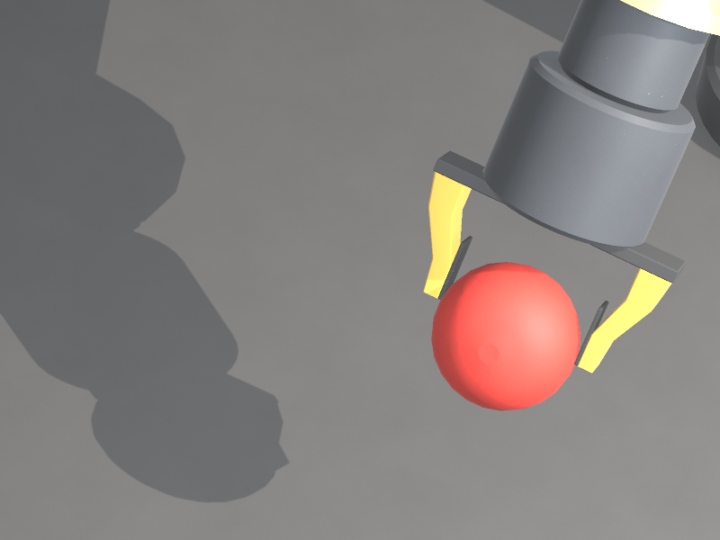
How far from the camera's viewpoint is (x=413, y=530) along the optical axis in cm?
127.2

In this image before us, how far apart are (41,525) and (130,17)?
36.4 cm

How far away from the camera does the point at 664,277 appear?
111.5cm

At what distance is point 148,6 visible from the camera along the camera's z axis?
150.0 centimetres

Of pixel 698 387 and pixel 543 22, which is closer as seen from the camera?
pixel 698 387

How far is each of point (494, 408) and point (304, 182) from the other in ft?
1.030

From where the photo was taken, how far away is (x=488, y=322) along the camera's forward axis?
1.118m

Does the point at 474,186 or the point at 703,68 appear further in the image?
the point at 703,68

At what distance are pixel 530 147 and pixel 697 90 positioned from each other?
421mm

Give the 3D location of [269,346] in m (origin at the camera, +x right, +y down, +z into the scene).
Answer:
(-0.047, 0.040, 1.340)

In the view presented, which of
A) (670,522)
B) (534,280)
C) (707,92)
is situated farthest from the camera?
(707,92)

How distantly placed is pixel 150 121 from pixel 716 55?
325 mm

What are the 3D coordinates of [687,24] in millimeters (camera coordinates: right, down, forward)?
(135, -101, 1065)

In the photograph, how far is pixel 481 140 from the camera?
145.8 cm

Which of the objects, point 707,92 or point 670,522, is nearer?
point 670,522

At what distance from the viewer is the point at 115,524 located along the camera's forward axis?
125.4cm

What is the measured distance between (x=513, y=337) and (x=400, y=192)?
1.047 feet

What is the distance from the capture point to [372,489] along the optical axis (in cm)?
128.6

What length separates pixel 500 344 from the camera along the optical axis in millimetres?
1117

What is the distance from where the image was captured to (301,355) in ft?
4.392

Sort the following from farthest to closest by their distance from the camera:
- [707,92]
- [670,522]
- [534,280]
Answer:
1. [707,92]
2. [670,522]
3. [534,280]

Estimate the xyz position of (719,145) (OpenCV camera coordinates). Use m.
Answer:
(0.205, -0.071, 1.471)

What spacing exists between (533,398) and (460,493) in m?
0.169
